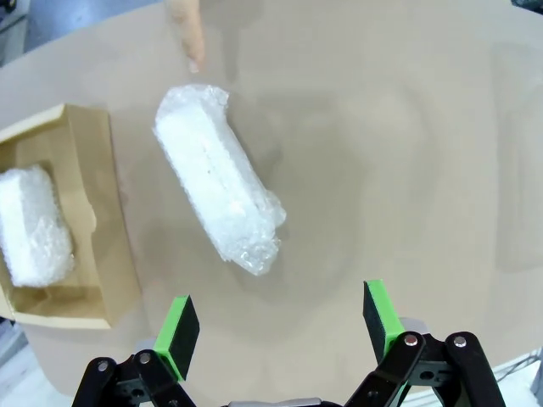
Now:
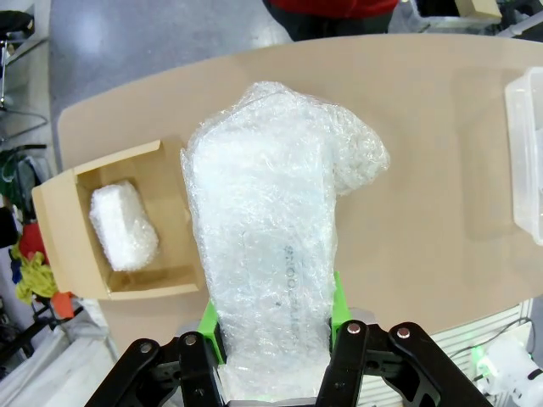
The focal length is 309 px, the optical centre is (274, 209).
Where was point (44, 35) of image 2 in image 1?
[25, 11]
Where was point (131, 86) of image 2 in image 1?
[59, 42]
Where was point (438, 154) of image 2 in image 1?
[470, 150]
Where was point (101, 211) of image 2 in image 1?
[1, 203]
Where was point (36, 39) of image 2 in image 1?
[17, 15]
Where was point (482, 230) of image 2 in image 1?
[515, 257]
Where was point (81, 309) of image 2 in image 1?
hidden
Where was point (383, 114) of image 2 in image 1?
[399, 84]
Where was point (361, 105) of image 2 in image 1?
[367, 69]
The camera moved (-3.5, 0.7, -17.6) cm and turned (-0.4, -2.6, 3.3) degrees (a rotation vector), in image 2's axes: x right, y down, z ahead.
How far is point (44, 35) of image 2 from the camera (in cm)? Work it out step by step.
Same point in image 1: (25, 11)
Lens distortion: too large to triangulate
Depth ≈ 132.1 cm
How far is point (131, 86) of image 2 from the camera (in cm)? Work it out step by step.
Same point in image 1: (59, 42)
Lens distortion: too large to triangulate
Depth ≈ 50.2 cm
